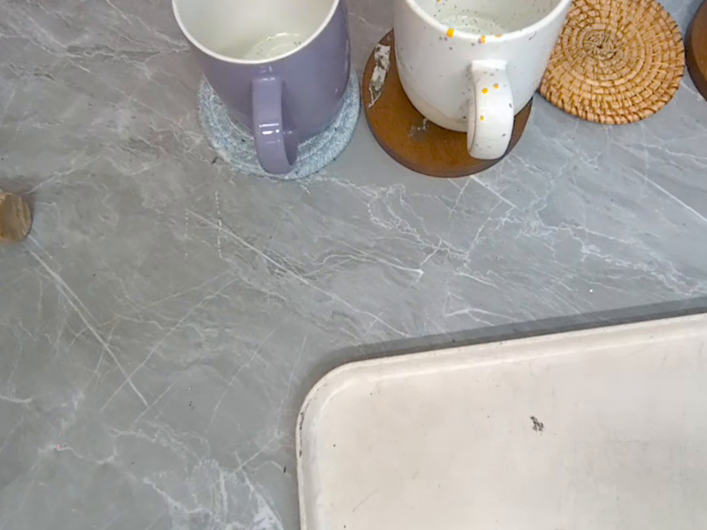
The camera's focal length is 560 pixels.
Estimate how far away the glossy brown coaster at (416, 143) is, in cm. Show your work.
Physical span ≈ 9.3 cm
Edges: (365, 66), (462, 176)
Apparent span = sqrt((462 - 365)^2 + (176 - 66)^2) = 147 px
Depth = focal length * physical span / apparent span = 560 * 9.3 / 147 = 35.4 cm
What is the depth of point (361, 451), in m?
0.298
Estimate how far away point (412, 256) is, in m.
0.335
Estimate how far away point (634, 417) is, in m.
0.302
